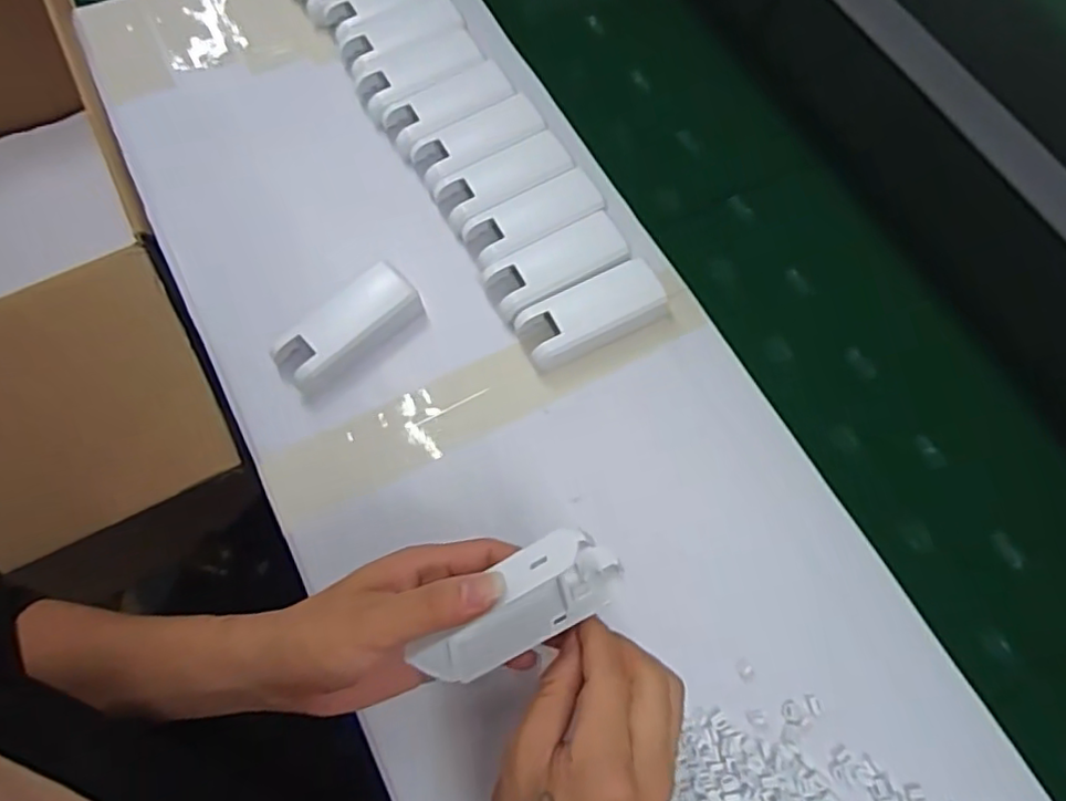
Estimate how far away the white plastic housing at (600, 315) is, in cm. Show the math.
Opposite edges: (522, 345), (659, 281)
Real size: about 11.0 cm
Apparent size = sqrt((659 - 522)^2 + (345 - 281)^2) = 151 px
Focal length: about 690 px
Depth = focal length * real size / apparent size = 690 * 11.0 / 151 = 50.3 cm
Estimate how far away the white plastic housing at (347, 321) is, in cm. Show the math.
Opposite edges: (280, 376), (409, 282)
Real size: about 11.6 cm
Apparent size = sqrt((409 - 280)^2 + (376 - 282)^2) = 160 px
Depth = focal length * real size / apparent size = 690 * 11.6 / 160 = 50.0 cm
